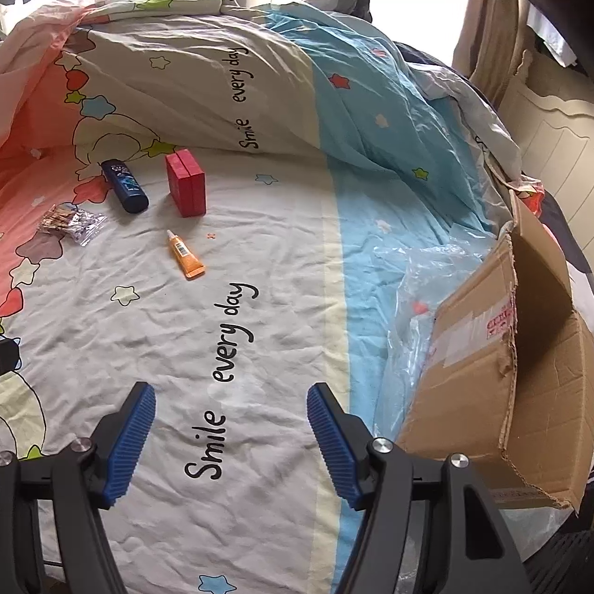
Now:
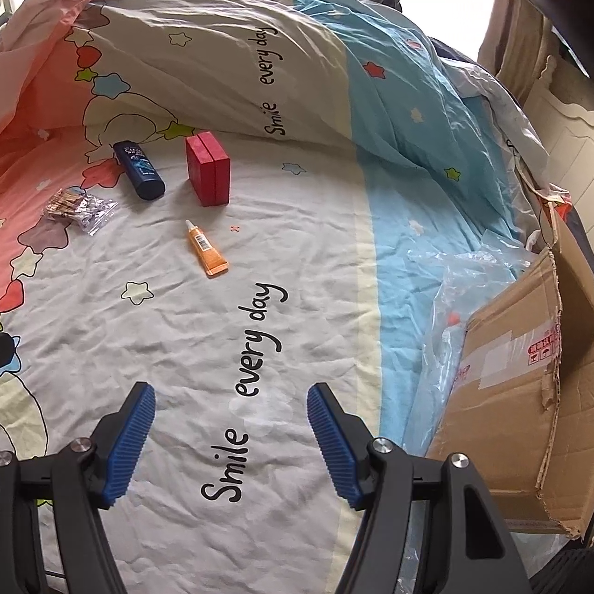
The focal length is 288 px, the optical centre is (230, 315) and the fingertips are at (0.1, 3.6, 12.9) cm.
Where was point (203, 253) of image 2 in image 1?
[183, 258]
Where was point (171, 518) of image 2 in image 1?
[158, 496]
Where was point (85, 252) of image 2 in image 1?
[78, 261]
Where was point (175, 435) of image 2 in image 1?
[160, 418]
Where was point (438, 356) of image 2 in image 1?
[405, 342]
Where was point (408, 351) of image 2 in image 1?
[376, 339]
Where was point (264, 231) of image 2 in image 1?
[238, 237]
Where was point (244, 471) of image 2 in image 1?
[223, 450]
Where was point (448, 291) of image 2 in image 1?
[410, 281]
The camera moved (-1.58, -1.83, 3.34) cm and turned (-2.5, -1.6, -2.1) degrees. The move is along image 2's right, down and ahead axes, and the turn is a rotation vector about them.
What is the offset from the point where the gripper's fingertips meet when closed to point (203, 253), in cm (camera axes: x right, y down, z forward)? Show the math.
Same point in image 1: (183, 258)
Lens distortion: too large to triangulate
Estimated depth ≈ 29.3 cm
Right of the camera ≈ -2.7 cm
Down from the camera ≈ -6.5 cm
Offset = (right, down, depth) − fingertips = (-2.7, -6.5, 29.3) − (0.1, 3.6, 12.9) = (-2.8, -10.1, 16.4) cm
Would closing now pinch that exact spot? no
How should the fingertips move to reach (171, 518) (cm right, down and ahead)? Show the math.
Same point in image 1: (158, 496)
Lens distortion: too large to triangulate
Estimated depth ≈ 19.7 cm
Right of the camera ≈ -5.0 cm
Down from the camera ≈ 17.3 cm
Offset = (right, down, depth) − fingertips = (-5.0, 17.3, 19.7) − (0.1, 3.6, 12.9) = (-5.1, 13.7, 6.8) cm
Would closing now pinch that exact spot? no
